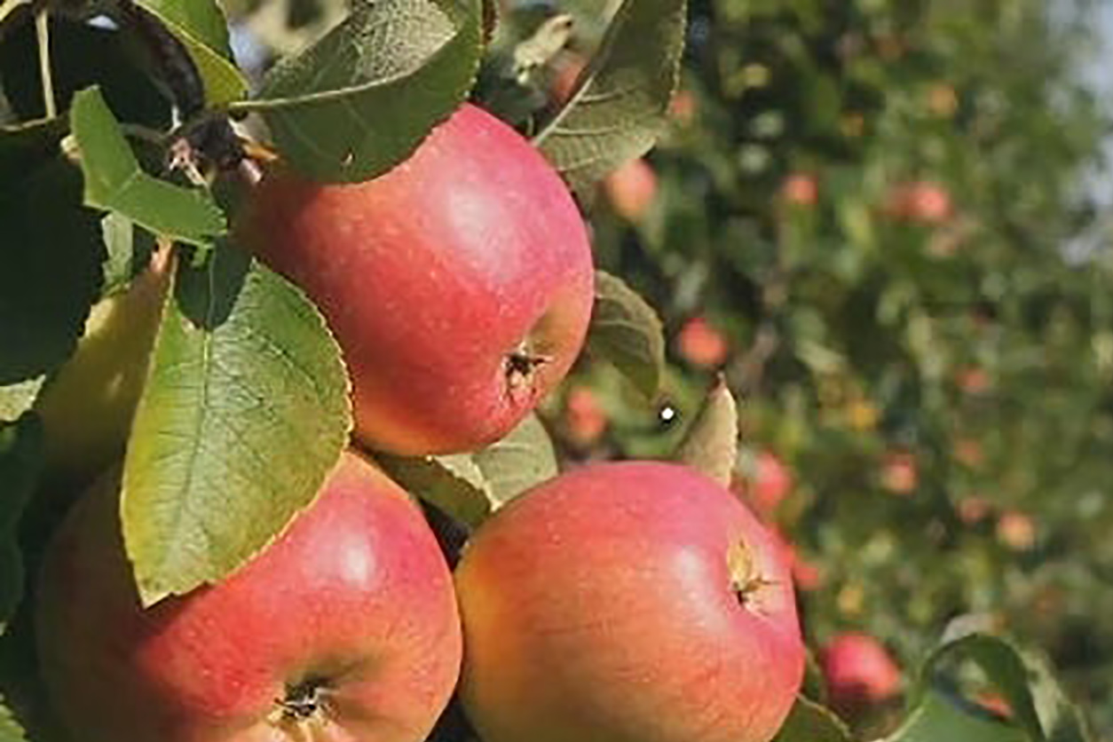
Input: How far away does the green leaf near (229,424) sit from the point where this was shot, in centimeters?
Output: Along the camera's viewing axis, the green leaf near (229,424) is 63.7 centimeters out.
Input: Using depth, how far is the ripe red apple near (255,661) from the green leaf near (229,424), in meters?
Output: The distance from the ripe red apple near (255,661) to the green leaf near (229,424) is 0.049 meters.
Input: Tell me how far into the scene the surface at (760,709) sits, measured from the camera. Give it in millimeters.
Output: Looking through the camera, the surface at (760,709) is about 738 millimeters away.
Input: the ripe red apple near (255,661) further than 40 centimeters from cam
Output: yep
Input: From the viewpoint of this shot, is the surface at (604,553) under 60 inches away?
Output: yep
